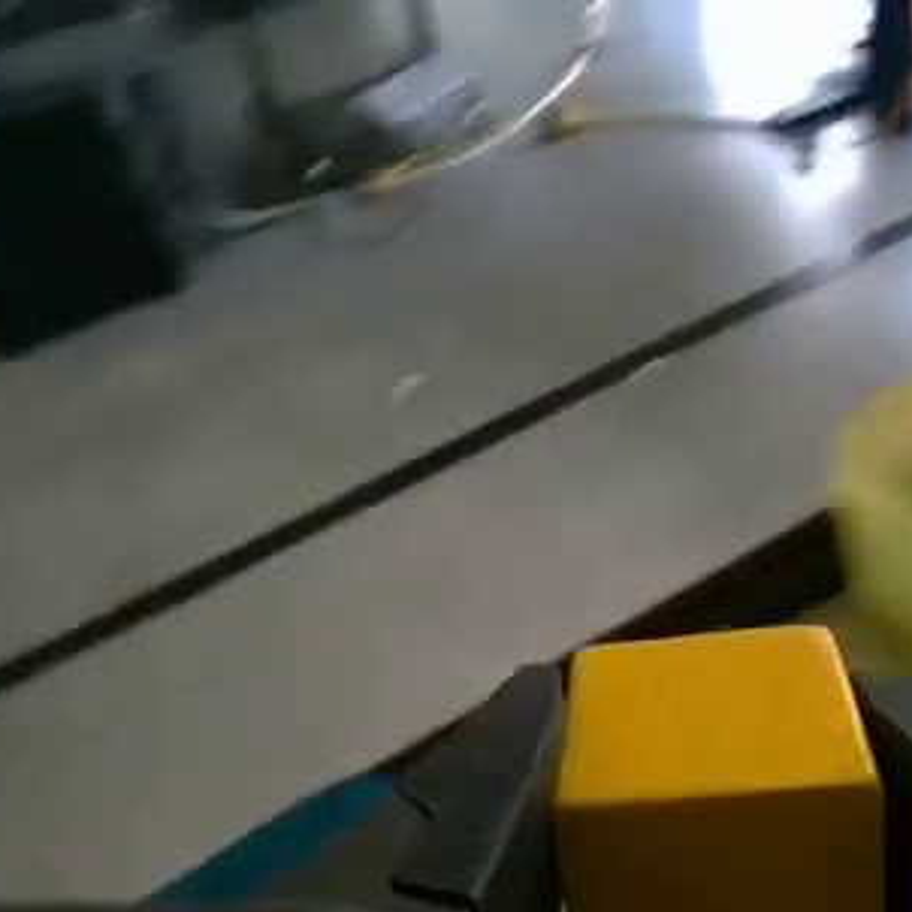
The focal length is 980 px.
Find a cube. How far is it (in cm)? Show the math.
Position in the image: (717, 801)
Endpoints: (557, 840), (879, 826)
Apparent span = sqrt((879 - 557)^2 + (840 - 826)^2) = 322 px
Real span ≈ 2.8 cm
Depth = focal length * real span / apparent span = 980 * 2.8 / 322 = 8.5 cm
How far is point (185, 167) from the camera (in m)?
2.638
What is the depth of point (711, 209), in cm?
239.5
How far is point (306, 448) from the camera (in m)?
1.901
